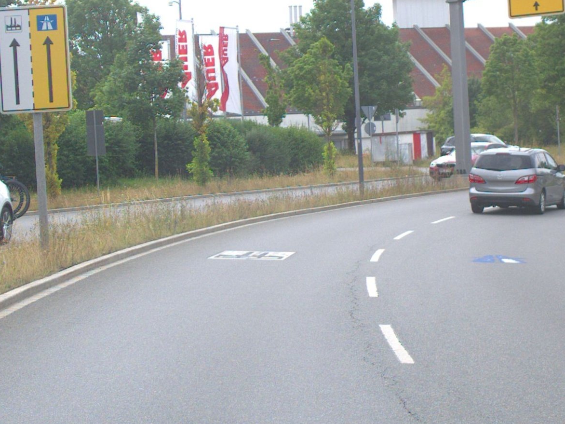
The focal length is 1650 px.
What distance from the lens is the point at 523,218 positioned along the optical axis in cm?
3758

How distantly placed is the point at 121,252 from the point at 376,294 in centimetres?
669

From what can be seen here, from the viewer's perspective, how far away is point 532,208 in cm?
4191

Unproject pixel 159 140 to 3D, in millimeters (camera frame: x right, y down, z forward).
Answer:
(-5161, -2976, 69103)

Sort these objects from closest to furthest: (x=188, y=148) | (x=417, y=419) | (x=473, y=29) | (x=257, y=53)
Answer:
(x=417, y=419) < (x=473, y=29) < (x=188, y=148) < (x=257, y=53)

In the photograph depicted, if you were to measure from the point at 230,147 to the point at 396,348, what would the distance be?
5632 cm

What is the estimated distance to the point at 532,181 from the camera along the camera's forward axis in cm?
3924

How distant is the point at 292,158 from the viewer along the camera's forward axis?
73.5 metres

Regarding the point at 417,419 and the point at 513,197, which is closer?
the point at 417,419

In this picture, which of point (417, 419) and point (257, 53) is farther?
point (257, 53)

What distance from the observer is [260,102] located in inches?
3102

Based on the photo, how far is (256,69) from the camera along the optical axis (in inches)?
3092

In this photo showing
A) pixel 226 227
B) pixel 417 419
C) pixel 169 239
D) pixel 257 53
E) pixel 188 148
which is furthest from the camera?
pixel 257 53

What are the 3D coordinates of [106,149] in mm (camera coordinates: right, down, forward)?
(-6536, -2297, 61294)

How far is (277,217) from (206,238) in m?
7.45

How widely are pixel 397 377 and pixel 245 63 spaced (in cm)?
6684

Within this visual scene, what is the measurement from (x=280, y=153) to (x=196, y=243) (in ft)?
147

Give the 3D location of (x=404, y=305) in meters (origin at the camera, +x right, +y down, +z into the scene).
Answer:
(1.29, 0.99, 17.62)

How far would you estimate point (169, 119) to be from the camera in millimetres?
67163

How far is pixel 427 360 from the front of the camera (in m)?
13.1

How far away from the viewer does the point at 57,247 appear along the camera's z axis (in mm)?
23081

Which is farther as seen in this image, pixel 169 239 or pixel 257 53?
pixel 257 53

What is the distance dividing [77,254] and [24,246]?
2.61 m
